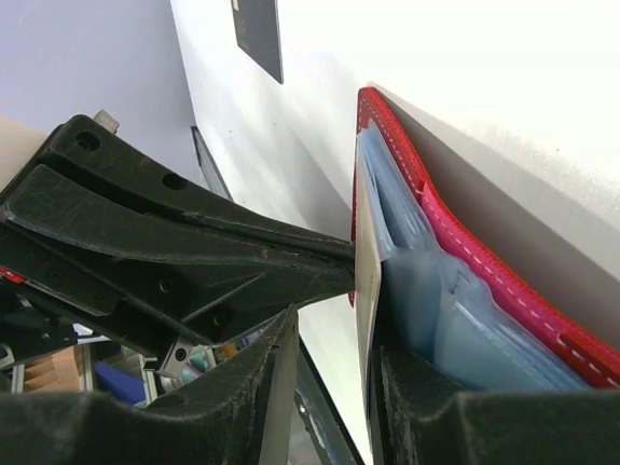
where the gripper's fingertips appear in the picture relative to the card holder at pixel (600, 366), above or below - above
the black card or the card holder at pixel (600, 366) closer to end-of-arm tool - the card holder
